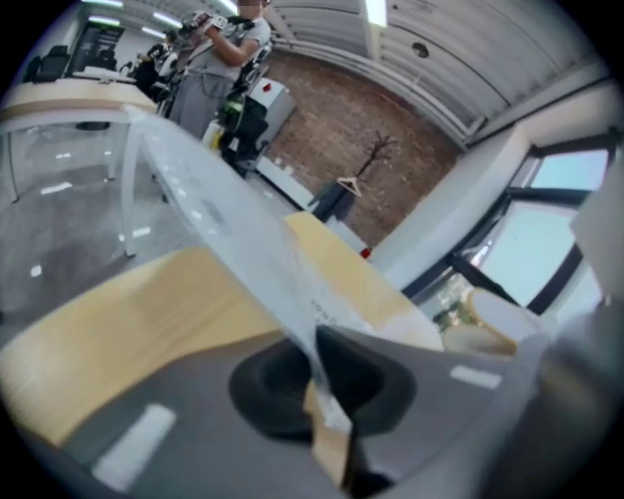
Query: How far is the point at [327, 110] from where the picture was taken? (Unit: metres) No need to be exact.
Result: about 2.03 metres
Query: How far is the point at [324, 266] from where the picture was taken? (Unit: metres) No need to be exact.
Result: about 0.27 metres
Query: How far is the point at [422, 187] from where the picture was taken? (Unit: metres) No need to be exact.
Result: about 1.91 metres
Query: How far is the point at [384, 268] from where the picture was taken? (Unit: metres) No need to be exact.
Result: about 1.46 metres
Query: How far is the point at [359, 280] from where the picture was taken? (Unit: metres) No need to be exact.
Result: about 0.31 metres
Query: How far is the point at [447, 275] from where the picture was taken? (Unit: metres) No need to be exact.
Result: about 1.10 metres
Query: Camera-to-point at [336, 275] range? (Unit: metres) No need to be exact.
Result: about 0.27 metres
